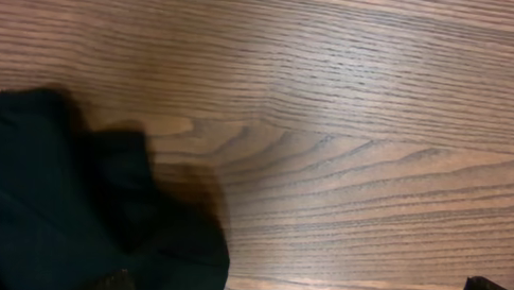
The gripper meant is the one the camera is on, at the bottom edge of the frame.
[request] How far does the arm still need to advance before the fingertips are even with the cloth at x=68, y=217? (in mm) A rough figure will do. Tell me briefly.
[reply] 118 mm ahead.
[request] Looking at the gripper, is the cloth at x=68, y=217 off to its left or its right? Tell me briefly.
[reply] The cloth at x=68, y=217? left.
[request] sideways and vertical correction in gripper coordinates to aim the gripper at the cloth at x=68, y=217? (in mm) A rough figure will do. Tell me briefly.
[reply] The gripper should go 153 mm left and 58 mm down.
